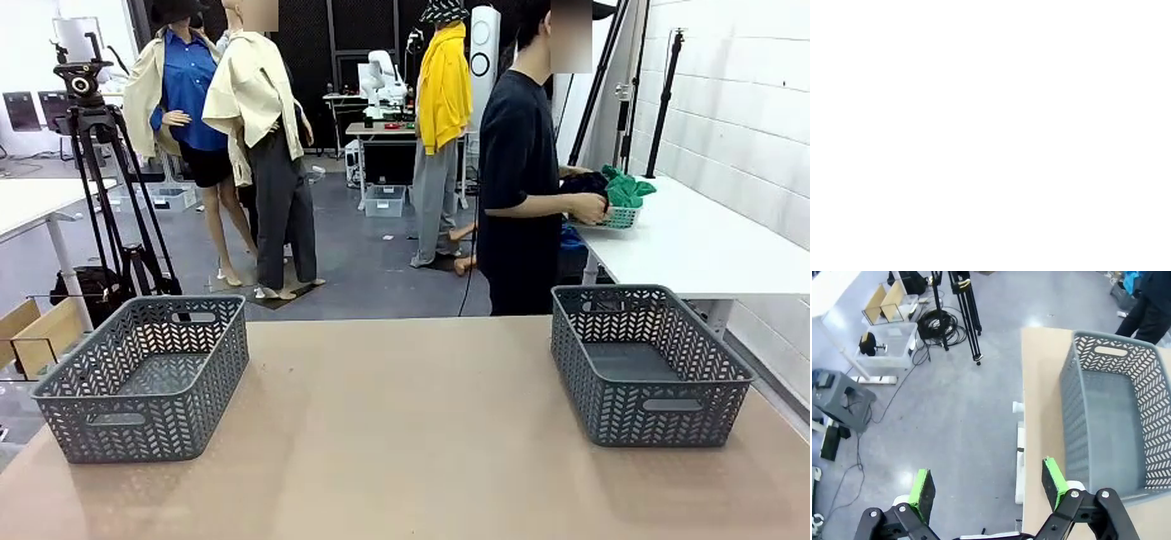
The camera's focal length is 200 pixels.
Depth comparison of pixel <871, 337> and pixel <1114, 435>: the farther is pixel <871, 337>.
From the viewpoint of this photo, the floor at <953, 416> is 133 cm away.
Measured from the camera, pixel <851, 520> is 105 cm away.
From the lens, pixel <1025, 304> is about 171 cm away.
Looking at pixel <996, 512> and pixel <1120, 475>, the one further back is pixel <996, 512>.
